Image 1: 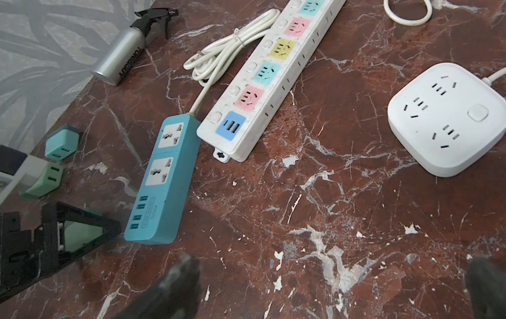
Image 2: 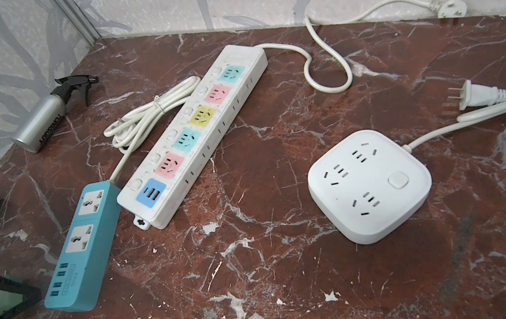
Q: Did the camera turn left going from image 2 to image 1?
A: yes
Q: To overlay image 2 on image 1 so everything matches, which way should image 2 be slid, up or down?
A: up
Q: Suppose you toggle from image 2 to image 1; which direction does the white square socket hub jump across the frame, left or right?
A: right
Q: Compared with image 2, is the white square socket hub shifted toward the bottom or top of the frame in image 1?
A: top
